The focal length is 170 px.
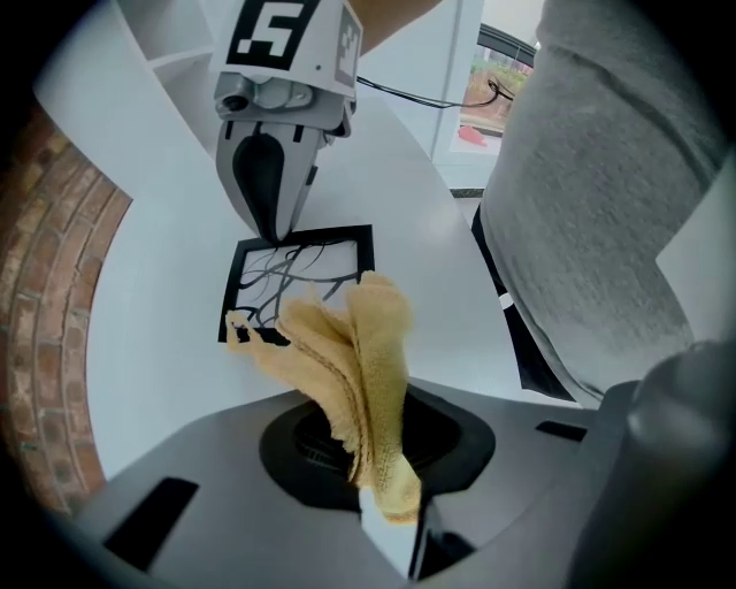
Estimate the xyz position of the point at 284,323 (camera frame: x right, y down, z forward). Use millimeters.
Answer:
(-48, 17, 92)

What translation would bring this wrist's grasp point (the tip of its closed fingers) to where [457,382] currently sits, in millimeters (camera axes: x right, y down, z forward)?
(63, 19, 12)

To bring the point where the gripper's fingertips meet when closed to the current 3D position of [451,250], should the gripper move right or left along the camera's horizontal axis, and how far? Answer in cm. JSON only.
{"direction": "right", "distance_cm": 7.4}

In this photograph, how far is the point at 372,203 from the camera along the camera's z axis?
0.182 metres

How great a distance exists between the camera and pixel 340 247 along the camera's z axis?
6.28 inches

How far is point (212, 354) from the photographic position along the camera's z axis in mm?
135

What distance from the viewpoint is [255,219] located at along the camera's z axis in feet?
0.429

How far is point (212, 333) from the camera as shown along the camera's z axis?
142 mm

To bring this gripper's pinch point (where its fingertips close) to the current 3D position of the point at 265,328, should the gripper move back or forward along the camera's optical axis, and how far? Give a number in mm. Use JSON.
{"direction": "forward", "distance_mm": 28}

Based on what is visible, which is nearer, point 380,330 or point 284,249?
point 380,330

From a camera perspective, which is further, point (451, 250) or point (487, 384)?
point (451, 250)

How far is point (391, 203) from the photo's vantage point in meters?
0.181

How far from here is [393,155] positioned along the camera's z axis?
21.5cm

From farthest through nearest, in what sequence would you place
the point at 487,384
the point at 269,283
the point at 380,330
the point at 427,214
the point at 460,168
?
1. the point at 460,168
2. the point at 427,214
3. the point at 269,283
4. the point at 487,384
5. the point at 380,330

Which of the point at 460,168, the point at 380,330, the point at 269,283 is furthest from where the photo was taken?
the point at 460,168

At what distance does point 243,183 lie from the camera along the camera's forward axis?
11.3 cm

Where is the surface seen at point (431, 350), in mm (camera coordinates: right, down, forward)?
(51, 46, 131)

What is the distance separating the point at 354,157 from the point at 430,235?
17.3 centimetres

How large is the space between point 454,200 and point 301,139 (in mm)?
176

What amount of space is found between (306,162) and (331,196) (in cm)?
8.4

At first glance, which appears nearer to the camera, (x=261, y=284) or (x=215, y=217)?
(x=261, y=284)

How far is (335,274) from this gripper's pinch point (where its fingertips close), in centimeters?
9.0

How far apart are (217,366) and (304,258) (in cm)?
14.0

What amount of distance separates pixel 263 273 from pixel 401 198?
0.170m

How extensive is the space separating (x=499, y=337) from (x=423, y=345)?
73mm

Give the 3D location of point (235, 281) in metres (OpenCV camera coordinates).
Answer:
(-0.138, -0.012, 0.154)

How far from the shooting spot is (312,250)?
0.525ft
